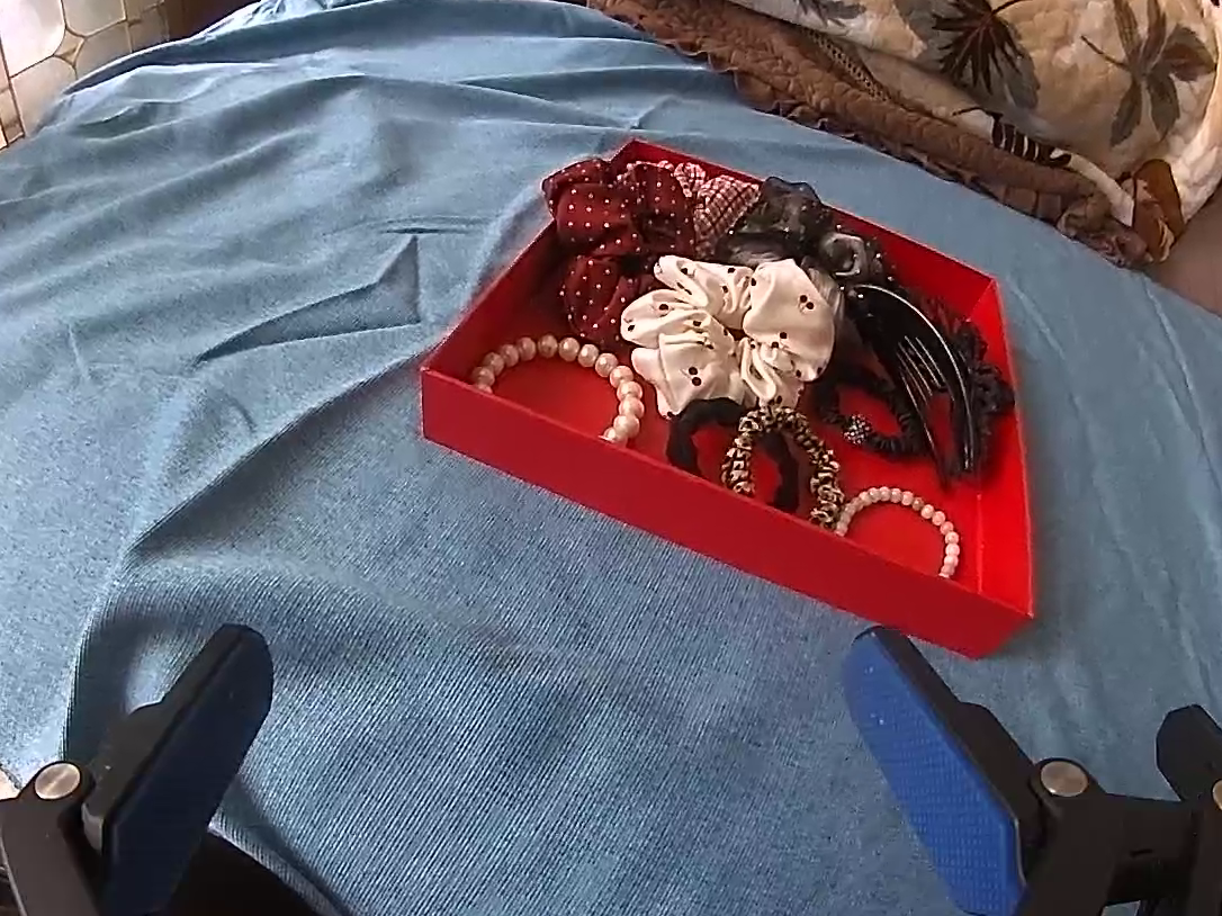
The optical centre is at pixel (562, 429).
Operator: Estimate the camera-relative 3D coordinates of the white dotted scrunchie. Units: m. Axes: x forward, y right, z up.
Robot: (0.279, 0.076, 0.041)
